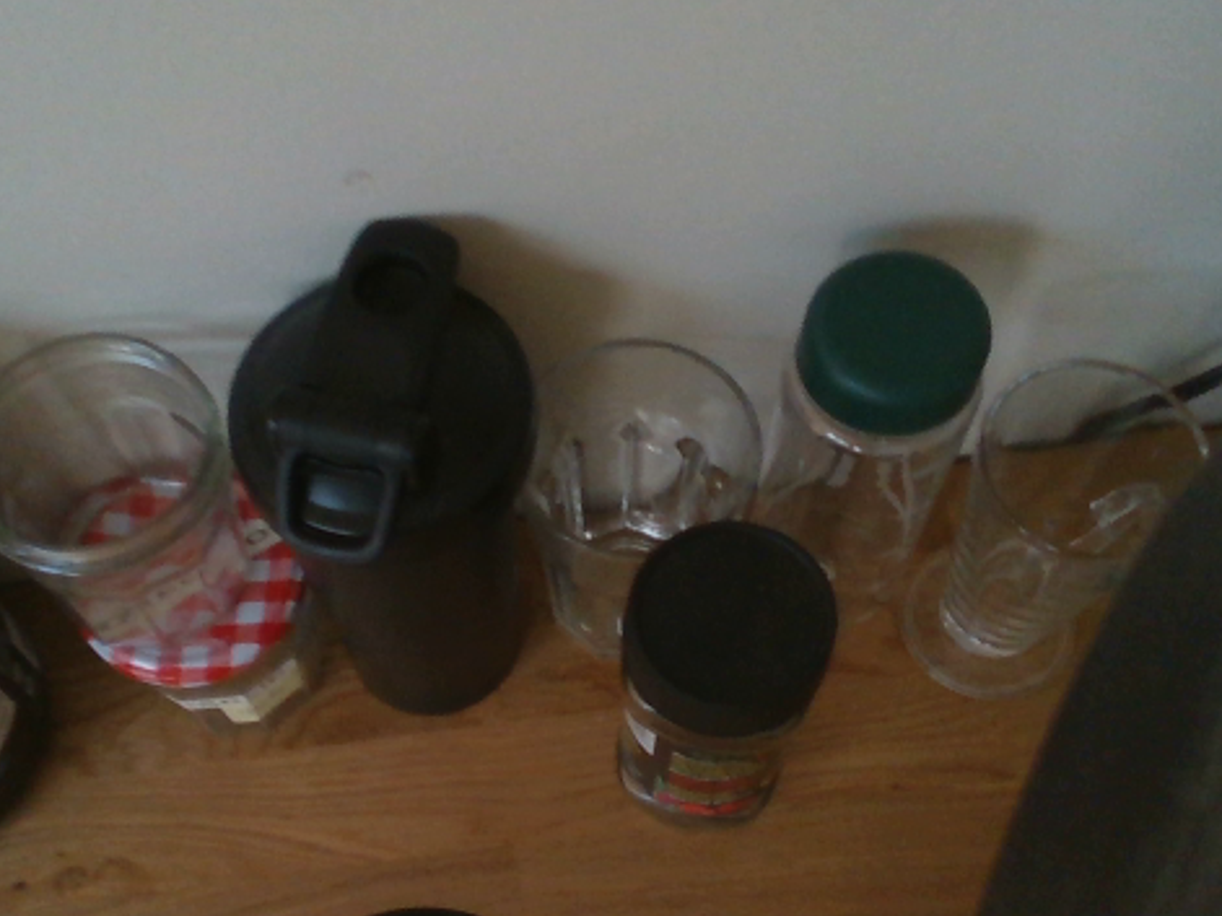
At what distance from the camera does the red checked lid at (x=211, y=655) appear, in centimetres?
55.3

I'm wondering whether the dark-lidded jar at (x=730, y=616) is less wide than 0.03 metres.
No.

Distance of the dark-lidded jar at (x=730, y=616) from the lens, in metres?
0.484

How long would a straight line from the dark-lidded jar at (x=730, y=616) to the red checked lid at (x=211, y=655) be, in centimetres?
18.7

